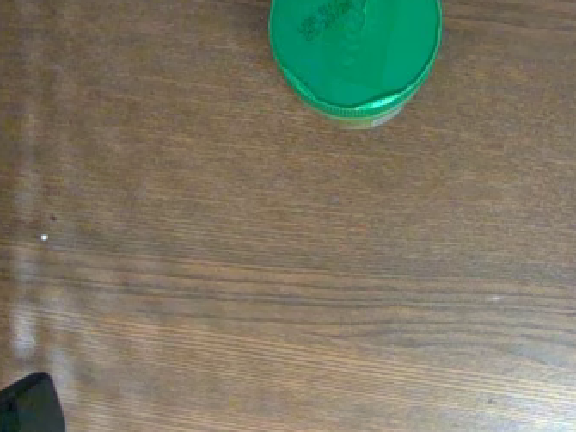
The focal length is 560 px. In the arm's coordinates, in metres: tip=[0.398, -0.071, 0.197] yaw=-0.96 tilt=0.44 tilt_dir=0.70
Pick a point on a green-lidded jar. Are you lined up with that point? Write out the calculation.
Green-lidded jar: at (356, 11)
Going straight down, the gripper lands at: (353, 261)
Offset right in the picture ≈ 0.002 m
Offset up in the picture ≈ 0.105 m
Picture right, in the arm's axes = (cos(yaw), sin(yaw)) = (cos(-0.96), sin(-0.96)) = (0.574, -0.819)
Picture up, in the arm's axes = (-sin(yaw), cos(yaw)) = (0.819, 0.574)
Move = offset right · picture right + offset up · picture up = 0.002 · (0.574, -0.819) + 0.105 · (0.819, 0.574) = (0.087, 0.059) m
Goal = tip + move = (0.398, -0.071) + (0.087, 0.059) = (0.485, -0.012) m
Distance to move = √(0.087² + 0.059²) = 0.105 m
Lined up (within 0.02 m)? 0.105 ≥ 0.02, so no
